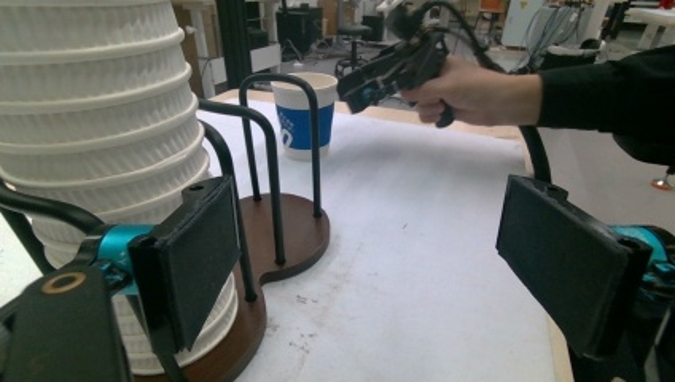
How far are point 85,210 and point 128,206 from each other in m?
0.017

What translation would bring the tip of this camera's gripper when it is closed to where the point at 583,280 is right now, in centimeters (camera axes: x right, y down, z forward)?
(4.0, 1.1, -4.4)

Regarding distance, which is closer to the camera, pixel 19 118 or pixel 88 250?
pixel 88 250

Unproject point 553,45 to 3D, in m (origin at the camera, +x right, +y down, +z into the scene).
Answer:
(1.658, -1.122, 2.639)

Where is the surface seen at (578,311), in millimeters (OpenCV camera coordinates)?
(49, 25, 70)

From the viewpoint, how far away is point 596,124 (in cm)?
36.0

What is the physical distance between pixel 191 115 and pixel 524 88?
0.346 m

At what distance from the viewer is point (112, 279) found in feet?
0.225

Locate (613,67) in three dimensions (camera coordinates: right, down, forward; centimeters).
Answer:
(27.5, -12.3, 34.2)

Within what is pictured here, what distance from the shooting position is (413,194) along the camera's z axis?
36.8 centimetres

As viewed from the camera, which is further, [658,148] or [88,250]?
[658,148]

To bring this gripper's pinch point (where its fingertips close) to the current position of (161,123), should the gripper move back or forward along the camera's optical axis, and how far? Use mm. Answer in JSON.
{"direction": "forward", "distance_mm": 20}

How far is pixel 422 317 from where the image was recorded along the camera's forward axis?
23.6cm

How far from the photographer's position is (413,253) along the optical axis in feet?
0.953

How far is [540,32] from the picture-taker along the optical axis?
8.642 ft

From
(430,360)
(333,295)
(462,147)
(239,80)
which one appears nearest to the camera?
(430,360)

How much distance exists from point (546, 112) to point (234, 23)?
1217 mm

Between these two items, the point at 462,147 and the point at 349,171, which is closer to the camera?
the point at 349,171

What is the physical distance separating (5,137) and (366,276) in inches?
8.63

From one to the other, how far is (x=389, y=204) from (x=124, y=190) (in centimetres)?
25.8

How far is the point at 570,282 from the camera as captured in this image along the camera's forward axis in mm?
73

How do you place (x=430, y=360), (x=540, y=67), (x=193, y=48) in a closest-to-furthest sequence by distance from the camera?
(x=430, y=360), (x=193, y=48), (x=540, y=67)

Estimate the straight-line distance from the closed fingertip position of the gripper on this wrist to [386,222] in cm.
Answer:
21.8

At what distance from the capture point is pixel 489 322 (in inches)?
9.15

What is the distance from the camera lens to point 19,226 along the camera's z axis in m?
0.152

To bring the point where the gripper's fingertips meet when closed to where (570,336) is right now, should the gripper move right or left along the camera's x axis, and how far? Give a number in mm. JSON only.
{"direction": "right", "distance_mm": 40}

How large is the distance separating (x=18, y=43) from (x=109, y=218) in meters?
0.063
